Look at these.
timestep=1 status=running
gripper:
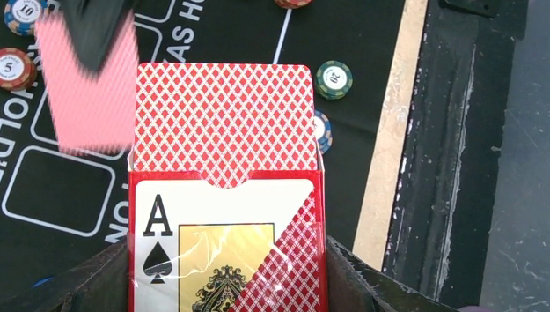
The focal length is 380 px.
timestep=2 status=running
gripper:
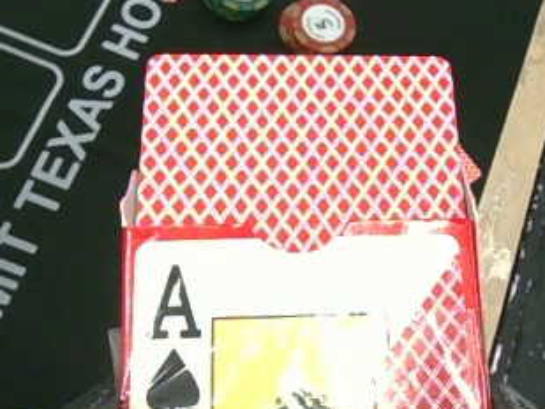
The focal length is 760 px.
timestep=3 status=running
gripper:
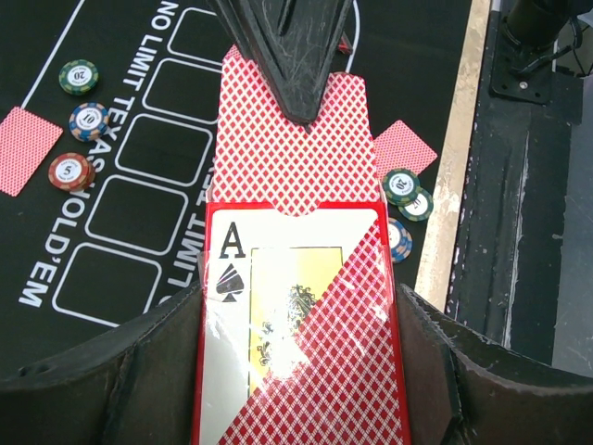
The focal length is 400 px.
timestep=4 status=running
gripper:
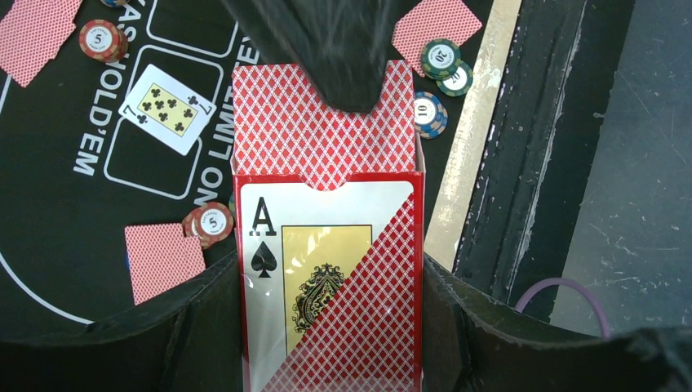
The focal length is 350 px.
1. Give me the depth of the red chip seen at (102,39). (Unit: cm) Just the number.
35.2
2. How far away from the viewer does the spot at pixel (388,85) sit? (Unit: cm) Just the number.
11.9
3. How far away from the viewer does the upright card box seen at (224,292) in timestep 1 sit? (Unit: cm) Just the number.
11.3
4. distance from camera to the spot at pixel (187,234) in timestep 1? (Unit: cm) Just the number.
11.7
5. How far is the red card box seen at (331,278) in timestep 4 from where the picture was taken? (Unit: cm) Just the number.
11.9
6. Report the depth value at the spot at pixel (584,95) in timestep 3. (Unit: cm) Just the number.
45.7
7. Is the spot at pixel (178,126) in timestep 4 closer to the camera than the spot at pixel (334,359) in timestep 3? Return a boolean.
False
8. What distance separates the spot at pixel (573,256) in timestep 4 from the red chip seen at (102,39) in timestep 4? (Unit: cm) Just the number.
53.3
